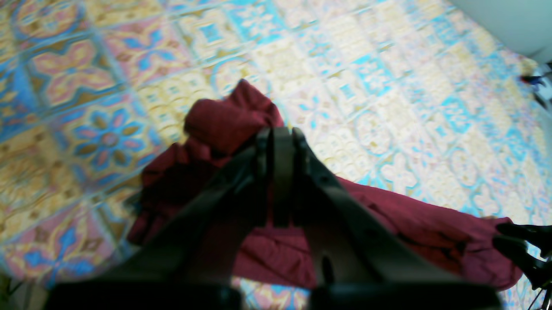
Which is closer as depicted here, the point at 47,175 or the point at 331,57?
the point at 47,175

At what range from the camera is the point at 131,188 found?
0.839 ft

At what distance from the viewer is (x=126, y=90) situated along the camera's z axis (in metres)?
0.28

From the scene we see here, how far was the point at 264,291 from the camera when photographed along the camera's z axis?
0.28 m

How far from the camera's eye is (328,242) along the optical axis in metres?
0.08

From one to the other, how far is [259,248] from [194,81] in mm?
233

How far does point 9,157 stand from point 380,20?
2.151ft

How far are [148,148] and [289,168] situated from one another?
0.24m

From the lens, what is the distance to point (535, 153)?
2.159 ft

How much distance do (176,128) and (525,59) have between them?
1.21 m

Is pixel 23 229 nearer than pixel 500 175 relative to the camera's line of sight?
Yes

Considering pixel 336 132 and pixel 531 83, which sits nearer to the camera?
pixel 336 132

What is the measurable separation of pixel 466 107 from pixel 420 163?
0.27 metres

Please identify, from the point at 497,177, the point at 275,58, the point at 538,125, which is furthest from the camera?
the point at 538,125

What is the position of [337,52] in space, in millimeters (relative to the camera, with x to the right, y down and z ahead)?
(107, -198, 440)

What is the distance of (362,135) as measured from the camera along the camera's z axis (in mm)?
407

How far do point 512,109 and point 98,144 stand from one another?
99.3cm

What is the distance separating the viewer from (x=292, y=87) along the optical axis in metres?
0.38

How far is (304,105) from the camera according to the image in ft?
1.24

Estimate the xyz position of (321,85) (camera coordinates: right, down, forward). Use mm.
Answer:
(71, -125, 403)

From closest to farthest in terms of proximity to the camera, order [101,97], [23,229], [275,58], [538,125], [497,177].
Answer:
[23,229] → [101,97] → [275,58] → [497,177] → [538,125]

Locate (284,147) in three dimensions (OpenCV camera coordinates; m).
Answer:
(0.002, -0.005, 0.101)

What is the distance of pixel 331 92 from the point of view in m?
0.41
